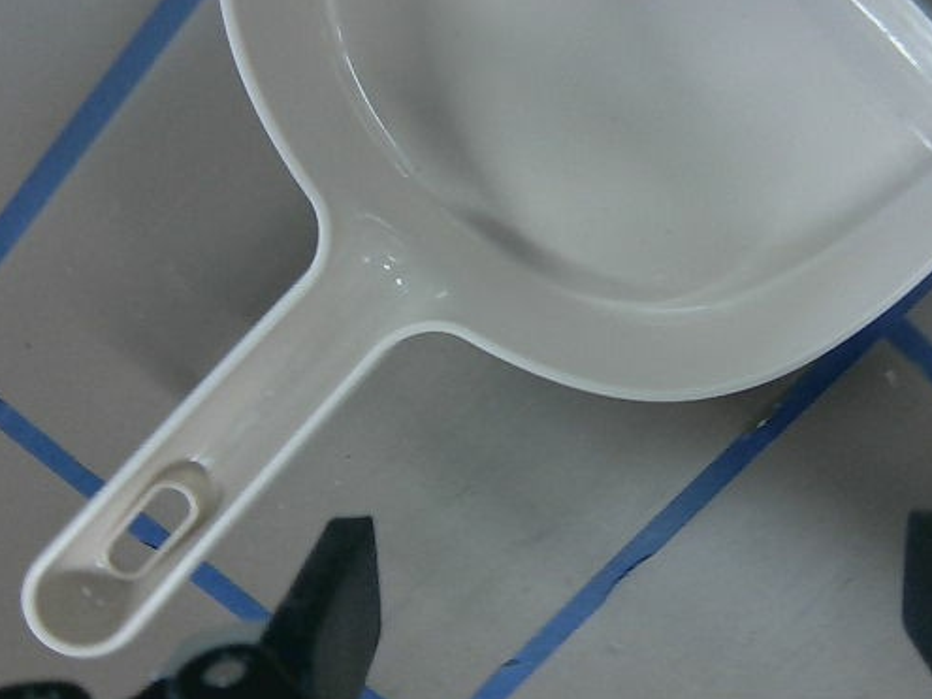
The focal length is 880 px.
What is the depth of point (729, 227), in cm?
29.2
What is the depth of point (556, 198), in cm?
29.1
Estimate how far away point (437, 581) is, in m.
0.325
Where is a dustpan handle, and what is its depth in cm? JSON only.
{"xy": [98, 585], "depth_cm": 23.4}
